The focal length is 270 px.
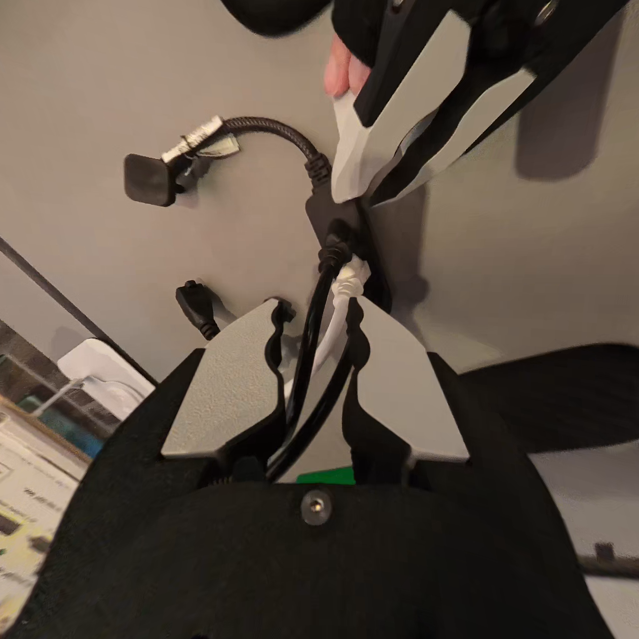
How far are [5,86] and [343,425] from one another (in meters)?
0.395

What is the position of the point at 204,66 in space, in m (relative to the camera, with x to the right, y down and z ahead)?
(-0.084, -0.184, 0.195)

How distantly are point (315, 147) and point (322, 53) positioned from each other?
0.171 feet

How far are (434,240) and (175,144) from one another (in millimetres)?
233

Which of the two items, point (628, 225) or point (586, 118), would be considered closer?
point (586, 118)

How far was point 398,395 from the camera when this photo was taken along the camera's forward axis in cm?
7.7

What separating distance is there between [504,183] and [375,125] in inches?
5.27

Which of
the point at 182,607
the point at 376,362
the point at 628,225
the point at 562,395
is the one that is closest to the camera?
the point at 182,607

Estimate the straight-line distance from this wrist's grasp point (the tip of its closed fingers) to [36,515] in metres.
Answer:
0.417

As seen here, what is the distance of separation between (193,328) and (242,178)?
198mm

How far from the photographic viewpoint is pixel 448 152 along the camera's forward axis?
0.146 meters

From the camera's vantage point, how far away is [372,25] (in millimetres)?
102

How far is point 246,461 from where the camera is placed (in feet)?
0.195

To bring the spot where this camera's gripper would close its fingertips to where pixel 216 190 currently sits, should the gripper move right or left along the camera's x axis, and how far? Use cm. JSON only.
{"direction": "left", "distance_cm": 9.2}

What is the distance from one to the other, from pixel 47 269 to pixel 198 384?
1.374ft

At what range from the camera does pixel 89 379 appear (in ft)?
1.487

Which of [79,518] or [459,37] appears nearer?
[79,518]

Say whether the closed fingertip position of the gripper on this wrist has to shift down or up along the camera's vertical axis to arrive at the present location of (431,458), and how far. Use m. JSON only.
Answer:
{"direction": "down", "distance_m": 0.040}

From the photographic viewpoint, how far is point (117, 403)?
0.476 m

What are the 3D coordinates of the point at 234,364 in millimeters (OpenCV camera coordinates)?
(-27, 14, 86)

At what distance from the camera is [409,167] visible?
15.6 cm

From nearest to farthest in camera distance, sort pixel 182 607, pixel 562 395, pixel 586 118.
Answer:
1. pixel 182 607
2. pixel 586 118
3. pixel 562 395

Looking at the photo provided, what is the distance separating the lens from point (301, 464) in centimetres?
46.4

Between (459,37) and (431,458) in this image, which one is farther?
(459,37)

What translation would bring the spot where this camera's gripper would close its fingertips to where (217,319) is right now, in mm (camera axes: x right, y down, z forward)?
(-122, 8, 180)

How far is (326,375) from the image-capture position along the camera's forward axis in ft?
1.099

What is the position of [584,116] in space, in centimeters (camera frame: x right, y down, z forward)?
(16.3, -12.5, 16.5)
